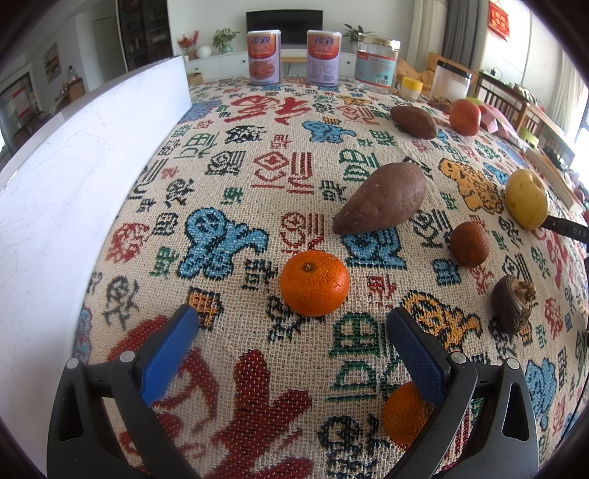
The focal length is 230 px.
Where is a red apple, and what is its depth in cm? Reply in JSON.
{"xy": [464, 116], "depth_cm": 24.7}
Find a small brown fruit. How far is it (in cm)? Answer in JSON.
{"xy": [469, 244], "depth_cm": 11.4}
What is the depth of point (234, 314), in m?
0.113
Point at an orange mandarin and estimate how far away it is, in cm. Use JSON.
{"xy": [314, 283], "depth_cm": 9.9}
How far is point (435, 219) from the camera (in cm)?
15.4
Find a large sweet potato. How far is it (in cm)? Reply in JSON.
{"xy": [383, 199], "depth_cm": 12.4}
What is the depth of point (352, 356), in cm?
10.0
